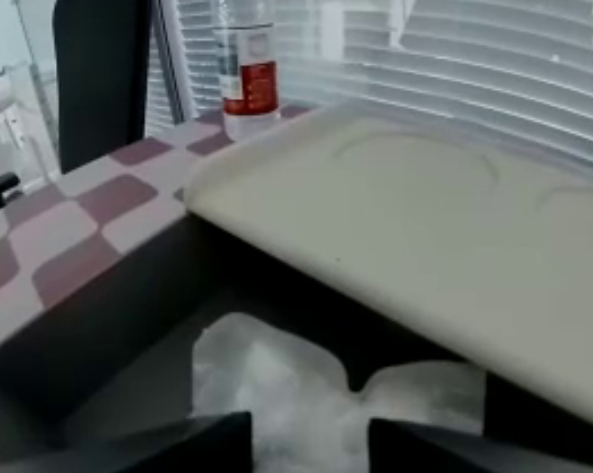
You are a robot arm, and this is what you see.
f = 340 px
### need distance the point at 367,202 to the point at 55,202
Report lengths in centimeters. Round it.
33 cm

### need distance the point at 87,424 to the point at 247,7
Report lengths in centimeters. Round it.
36 cm

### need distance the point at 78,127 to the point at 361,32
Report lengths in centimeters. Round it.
59 cm

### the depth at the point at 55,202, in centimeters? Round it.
32 cm

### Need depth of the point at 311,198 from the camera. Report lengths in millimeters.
145 mm

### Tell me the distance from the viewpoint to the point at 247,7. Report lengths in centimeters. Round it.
30 cm

